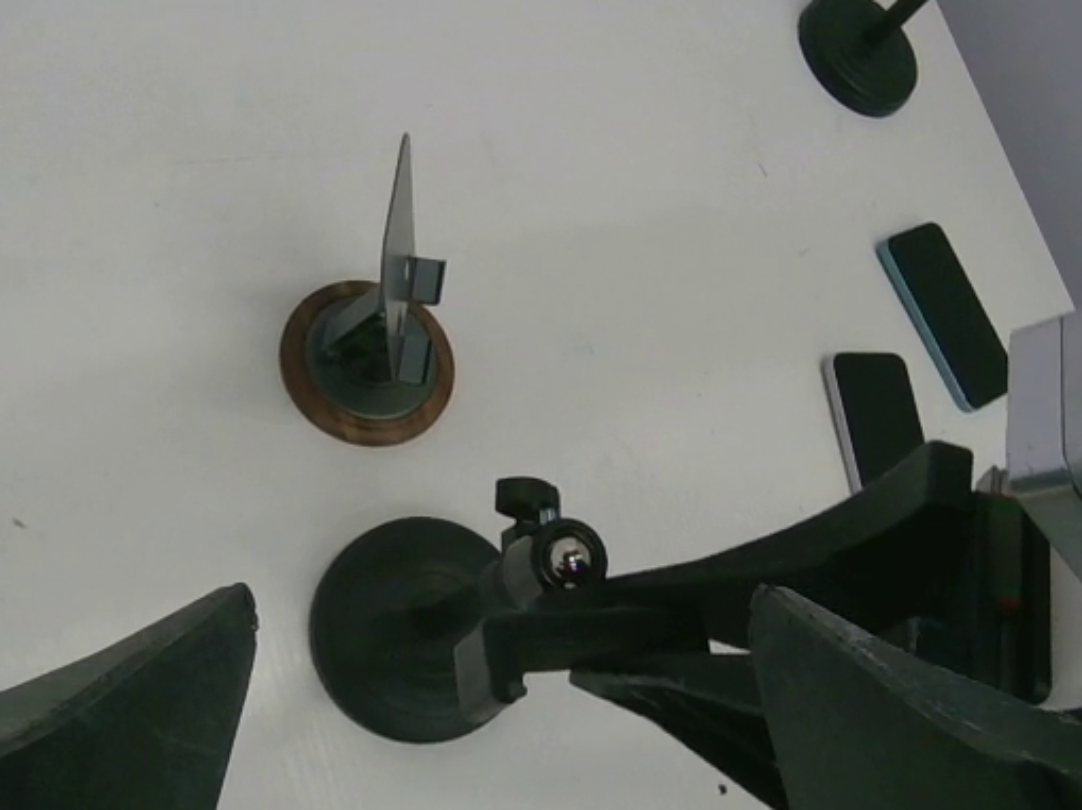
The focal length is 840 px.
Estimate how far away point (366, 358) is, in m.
0.429
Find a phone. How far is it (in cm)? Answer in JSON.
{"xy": [919, 260], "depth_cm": 63.0}
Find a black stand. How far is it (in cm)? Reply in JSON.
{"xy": [857, 49], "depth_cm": 66.0}
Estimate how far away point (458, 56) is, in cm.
52.1
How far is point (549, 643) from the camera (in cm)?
24.8
